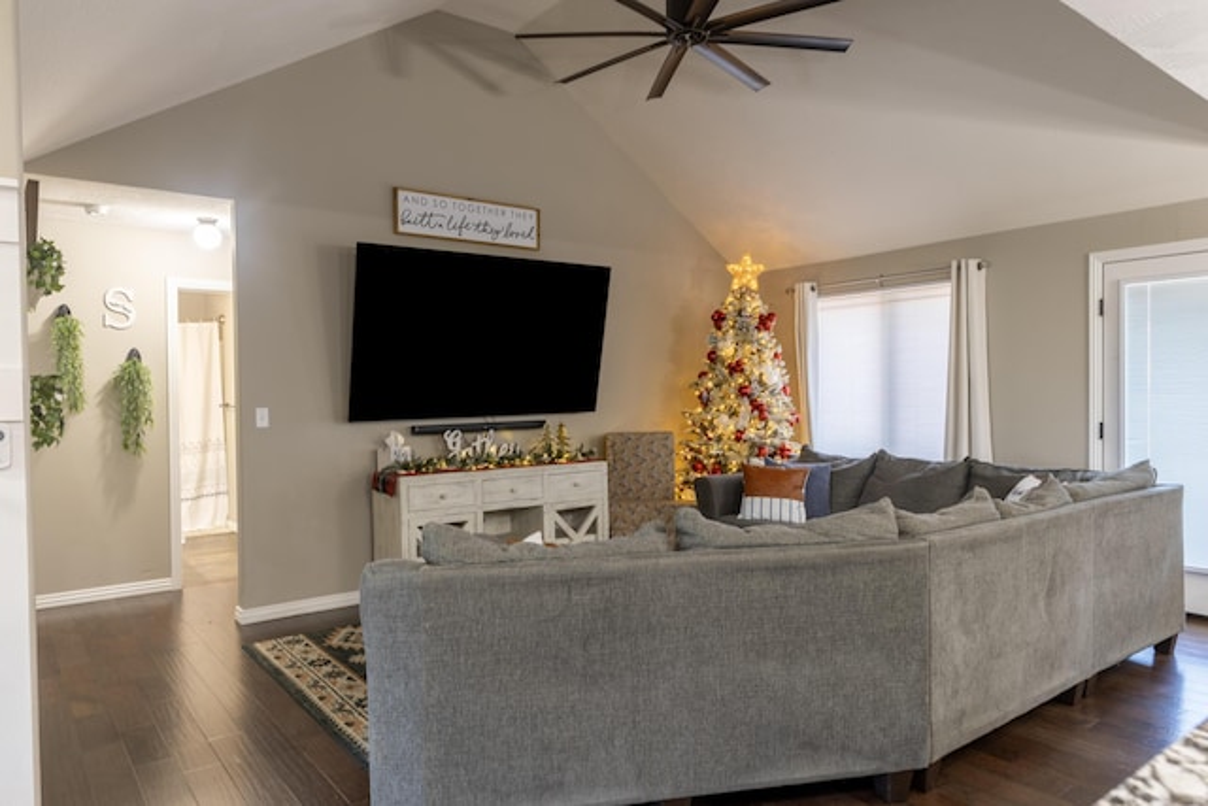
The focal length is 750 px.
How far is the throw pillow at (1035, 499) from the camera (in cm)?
315.8
